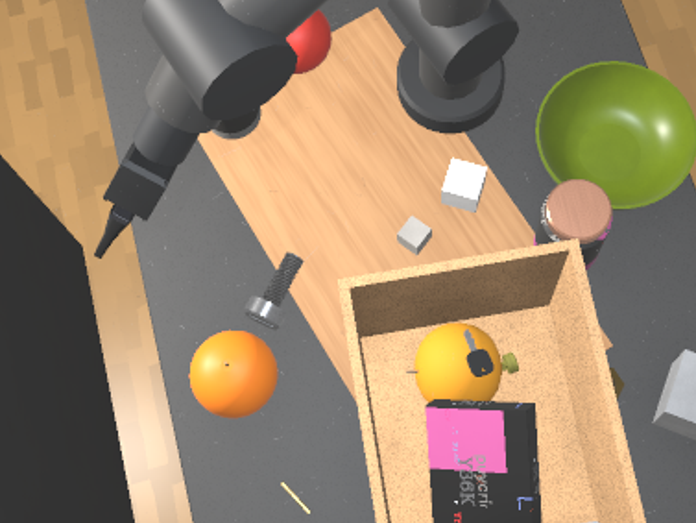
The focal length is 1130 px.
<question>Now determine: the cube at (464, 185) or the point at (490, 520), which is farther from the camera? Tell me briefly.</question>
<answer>Probably the cube at (464, 185).</answer>
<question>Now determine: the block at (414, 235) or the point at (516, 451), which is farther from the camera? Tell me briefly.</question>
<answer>Probably the block at (414, 235).</answer>
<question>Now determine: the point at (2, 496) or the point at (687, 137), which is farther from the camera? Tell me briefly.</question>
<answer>Probably the point at (2, 496).</answer>
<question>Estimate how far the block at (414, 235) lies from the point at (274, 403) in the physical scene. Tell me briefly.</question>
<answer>approx 8.2 inches</answer>
